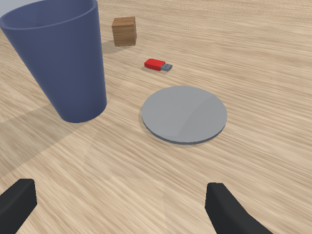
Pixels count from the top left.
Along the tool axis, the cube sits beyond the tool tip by 26 centimeters.
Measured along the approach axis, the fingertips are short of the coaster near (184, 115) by 11 centimeters.
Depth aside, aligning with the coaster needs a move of 6 centimeters to the right and 2 centimeters up.
